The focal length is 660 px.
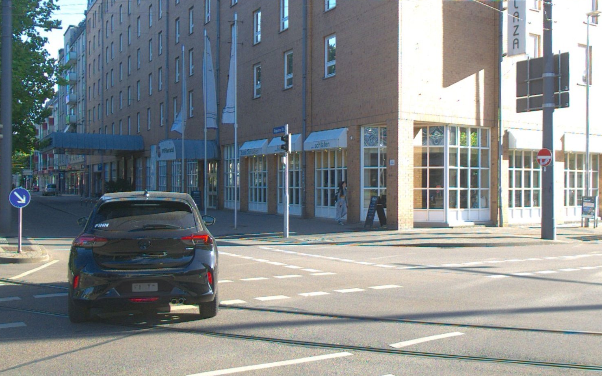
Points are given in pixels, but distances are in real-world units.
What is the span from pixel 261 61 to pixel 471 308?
1088 inches

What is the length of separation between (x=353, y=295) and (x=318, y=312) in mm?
1466

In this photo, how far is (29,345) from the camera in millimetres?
6722

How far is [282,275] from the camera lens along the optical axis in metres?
11.9

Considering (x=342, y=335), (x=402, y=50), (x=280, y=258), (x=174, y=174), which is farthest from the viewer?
(x=174, y=174)

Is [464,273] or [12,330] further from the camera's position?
[464,273]

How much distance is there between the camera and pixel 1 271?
12.7 metres

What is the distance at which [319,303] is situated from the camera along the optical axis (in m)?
9.08

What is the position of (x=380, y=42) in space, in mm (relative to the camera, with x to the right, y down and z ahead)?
(3010, -5268, 24853)

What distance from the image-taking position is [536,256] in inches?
620

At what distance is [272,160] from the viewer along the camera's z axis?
110 feet

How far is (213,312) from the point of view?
7219 millimetres

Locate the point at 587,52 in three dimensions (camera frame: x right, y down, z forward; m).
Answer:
(12.14, -5.44, 27.60)

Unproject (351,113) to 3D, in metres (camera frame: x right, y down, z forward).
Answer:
(2.06, -2.89, 26.75)

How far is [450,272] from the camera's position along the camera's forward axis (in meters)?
12.4

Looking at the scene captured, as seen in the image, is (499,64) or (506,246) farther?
(499,64)

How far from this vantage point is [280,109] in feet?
107

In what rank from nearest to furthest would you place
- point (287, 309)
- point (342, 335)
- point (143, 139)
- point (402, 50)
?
point (342, 335) < point (287, 309) < point (402, 50) < point (143, 139)

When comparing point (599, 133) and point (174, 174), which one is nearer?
point (599, 133)

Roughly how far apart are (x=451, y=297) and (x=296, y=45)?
2299 centimetres

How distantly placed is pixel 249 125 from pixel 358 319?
29.0 m

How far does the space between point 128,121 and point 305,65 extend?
37706 mm

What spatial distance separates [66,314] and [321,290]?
380 cm
